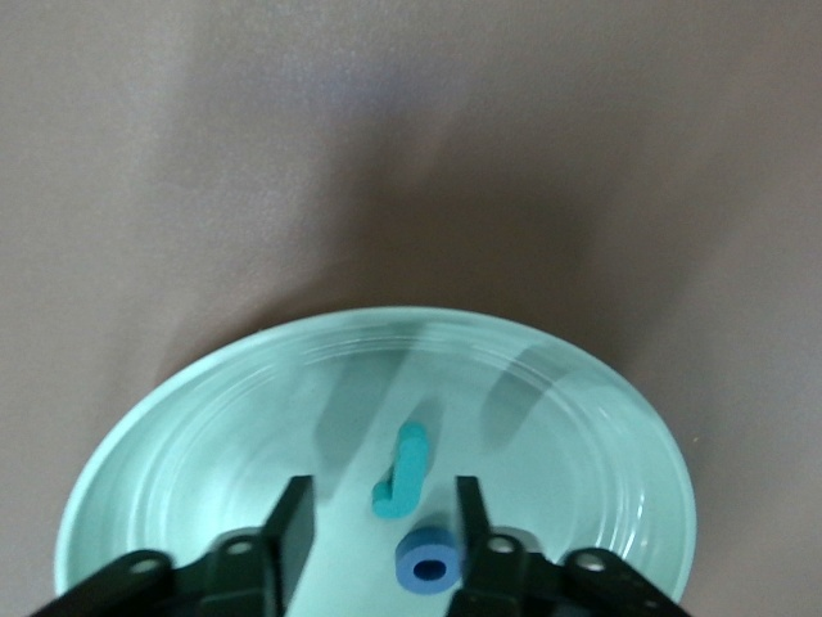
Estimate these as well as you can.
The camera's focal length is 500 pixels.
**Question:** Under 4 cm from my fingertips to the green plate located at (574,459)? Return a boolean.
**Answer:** false

